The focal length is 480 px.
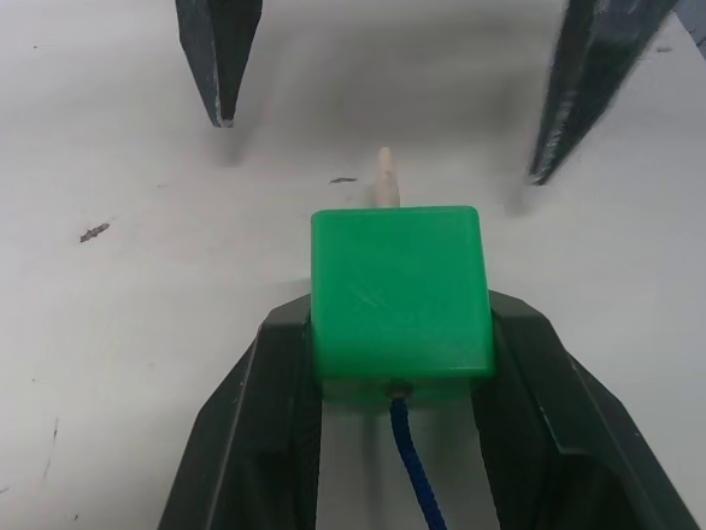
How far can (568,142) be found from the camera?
93 millimetres

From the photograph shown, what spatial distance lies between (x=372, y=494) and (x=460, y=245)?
4.7 centimetres

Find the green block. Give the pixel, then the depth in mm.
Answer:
[402, 288], 75 mm

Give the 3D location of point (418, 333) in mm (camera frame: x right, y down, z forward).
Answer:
(10, 10, 73)

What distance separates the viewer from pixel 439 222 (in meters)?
0.080

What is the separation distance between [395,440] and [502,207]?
0.187 ft

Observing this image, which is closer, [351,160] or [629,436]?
[629,436]

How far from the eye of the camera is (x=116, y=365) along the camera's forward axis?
0.101 metres

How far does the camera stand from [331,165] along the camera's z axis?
0.121 metres

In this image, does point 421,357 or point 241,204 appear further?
point 241,204

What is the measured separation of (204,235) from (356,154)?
4.3 cm

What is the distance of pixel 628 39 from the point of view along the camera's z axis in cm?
8.2

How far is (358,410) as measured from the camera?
91 mm

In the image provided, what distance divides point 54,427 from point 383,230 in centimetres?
7.9

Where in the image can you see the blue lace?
(419, 486)

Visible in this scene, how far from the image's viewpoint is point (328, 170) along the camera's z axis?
12.0 centimetres

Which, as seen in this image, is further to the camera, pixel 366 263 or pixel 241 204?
pixel 241 204

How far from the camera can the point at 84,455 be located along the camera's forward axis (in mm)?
93

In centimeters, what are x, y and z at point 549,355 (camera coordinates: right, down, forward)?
(2.8, 1.3, 6.8)
